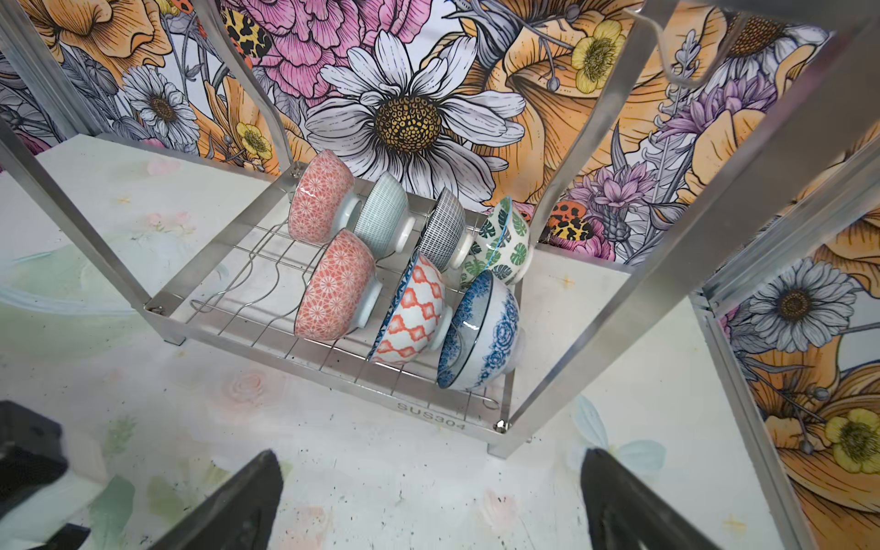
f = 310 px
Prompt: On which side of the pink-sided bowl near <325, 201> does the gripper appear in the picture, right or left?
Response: right

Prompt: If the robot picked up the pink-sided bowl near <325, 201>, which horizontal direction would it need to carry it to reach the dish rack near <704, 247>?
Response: right

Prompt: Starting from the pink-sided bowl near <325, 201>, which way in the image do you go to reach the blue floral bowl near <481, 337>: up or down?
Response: down

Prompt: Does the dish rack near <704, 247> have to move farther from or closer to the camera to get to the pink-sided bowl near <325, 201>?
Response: farther

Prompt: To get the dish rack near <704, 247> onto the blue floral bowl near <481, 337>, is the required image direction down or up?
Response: down

